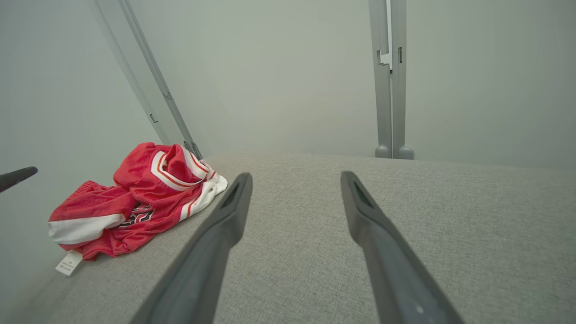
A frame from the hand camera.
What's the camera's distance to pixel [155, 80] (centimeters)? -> 107.6cm from the camera.
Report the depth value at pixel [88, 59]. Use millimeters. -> Roughly 716mm.
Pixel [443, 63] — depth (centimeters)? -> 49.9cm or so.
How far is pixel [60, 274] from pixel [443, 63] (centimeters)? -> ~83.0cm
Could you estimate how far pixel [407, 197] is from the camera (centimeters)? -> It's about 27.5cm away.
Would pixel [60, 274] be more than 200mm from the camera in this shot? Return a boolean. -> true
